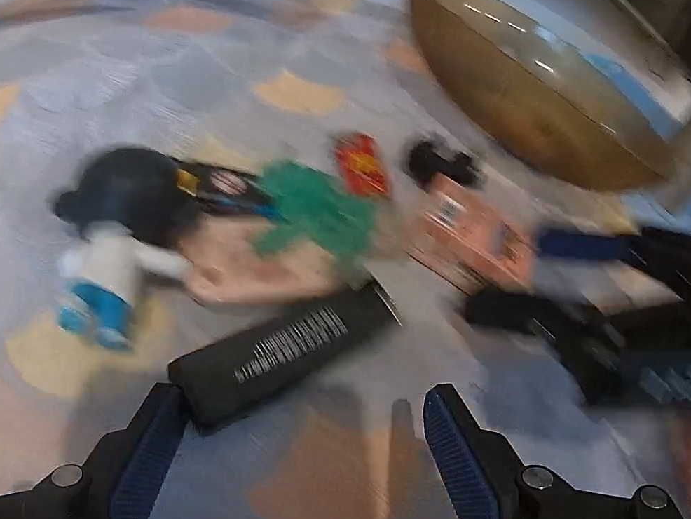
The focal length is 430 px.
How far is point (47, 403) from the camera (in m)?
0.110
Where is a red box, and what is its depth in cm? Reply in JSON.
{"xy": [363, 165], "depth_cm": 19.8}
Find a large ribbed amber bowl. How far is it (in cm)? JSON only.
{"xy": [517, 105], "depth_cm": 20.7}
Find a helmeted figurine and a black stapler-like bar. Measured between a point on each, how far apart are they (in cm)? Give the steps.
Helmeted figurine: pixel (118, 238), depth ≈ 12.1 cm
Black stapler-like bar: pixel (282, 352), depth ≈ 12.9 cm
Offset across the image ≈ 6.0 cm
Depth offset = 12.9 − 12.1 = 0.8 cm
Distance = √(offset across the image² + depth offset²) = √(6.0² + 0.8²) = 6.1 cm
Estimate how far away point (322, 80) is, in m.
0.257
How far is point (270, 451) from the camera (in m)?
0.123
